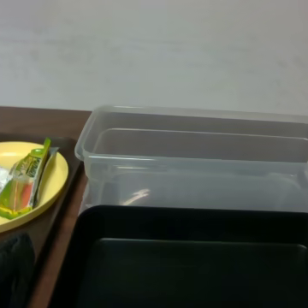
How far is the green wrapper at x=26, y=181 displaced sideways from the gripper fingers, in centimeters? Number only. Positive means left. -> 17.5
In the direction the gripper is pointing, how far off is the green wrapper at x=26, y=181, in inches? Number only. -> 9.0
